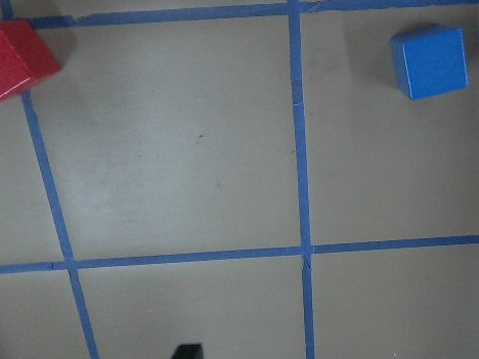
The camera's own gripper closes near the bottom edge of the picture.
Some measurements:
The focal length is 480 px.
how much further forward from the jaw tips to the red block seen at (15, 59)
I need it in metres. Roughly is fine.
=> Measured along the approach axis, the fingertips are short of the red block seen at (15, 59) by 0.23m.
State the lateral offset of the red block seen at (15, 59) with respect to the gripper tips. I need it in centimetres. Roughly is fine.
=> Laterally, the red block seen at (15, 59) lies away from the gripper tips by 24cm to the left.
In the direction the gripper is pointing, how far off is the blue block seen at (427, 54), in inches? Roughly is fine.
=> Looking down the gripper's axis, the fingertips are behind the blue block seen at (427, 54) by 9in.
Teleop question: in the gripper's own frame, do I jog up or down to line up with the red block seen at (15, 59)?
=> In the gripper frame, pointing straight at the red block seen at (15, 59) requires the gripper to move up.
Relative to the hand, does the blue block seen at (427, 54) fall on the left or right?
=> Relative to my fingers, the blue block seen at (427, 54) is on my right.
